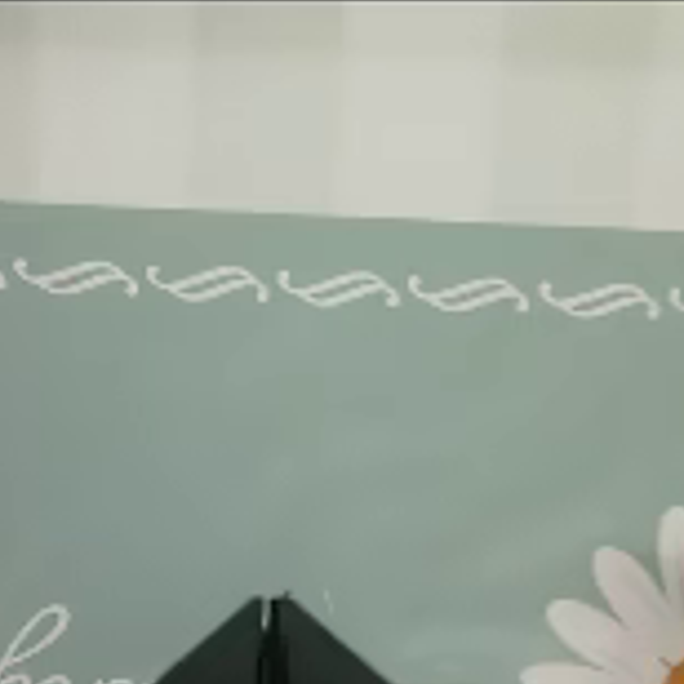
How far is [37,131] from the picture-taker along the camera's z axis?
27.6 centimetres

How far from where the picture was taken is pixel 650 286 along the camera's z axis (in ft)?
0.969

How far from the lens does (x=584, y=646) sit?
0.309 m

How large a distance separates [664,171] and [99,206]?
15.5 cm

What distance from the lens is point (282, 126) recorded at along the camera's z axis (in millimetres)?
281

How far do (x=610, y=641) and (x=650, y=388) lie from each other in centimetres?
7.8

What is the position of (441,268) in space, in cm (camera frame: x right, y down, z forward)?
(2.8, -2.0, 29.0)

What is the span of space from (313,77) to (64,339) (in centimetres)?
9.9

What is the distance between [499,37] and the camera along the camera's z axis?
282 mm

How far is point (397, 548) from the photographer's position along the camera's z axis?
0.987 feet

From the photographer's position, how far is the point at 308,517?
0.976 feet

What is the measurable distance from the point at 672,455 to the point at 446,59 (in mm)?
129

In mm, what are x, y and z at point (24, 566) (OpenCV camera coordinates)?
(-95, 67, 293)

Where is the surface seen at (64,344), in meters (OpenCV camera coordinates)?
(-0.079, 0.000, 0.285)

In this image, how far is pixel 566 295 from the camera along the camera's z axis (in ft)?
0.964

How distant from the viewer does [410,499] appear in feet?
0.980

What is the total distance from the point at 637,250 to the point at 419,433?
78 mm

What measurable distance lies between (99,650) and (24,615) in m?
0.025
